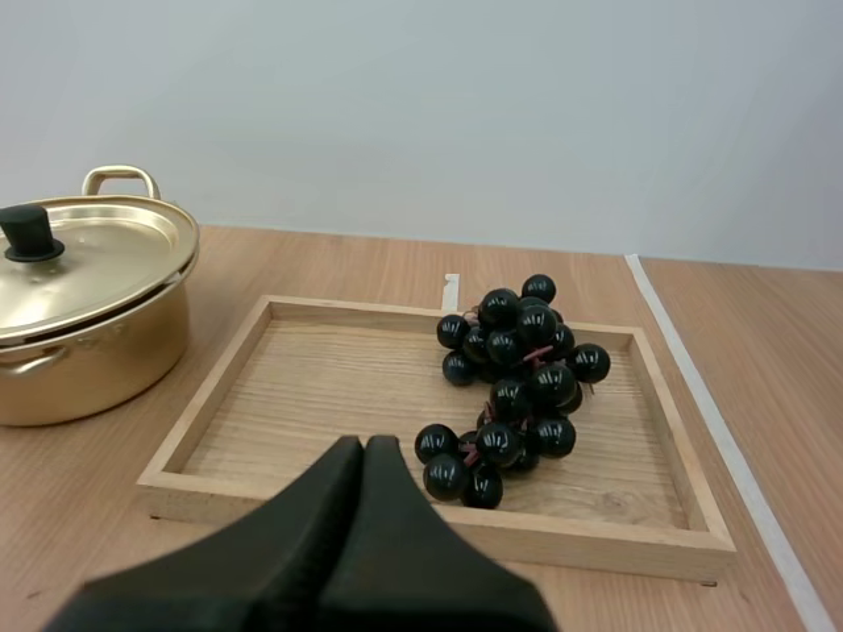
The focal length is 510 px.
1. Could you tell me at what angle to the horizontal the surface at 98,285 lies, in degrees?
6 degrees
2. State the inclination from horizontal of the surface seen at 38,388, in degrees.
73 degrees
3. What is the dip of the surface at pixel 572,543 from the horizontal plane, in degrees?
84 degrees
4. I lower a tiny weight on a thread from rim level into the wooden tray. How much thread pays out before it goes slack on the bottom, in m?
0.016 metres
